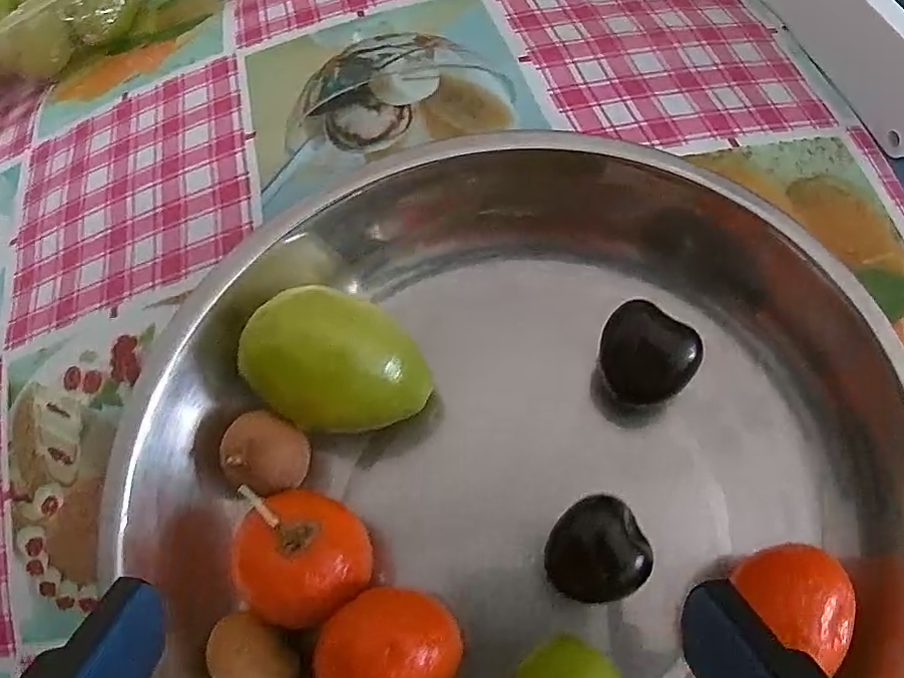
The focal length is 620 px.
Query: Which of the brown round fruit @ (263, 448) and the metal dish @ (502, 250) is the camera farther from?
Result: the metal dish
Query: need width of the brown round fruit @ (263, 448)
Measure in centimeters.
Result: approx. 2.6 cm
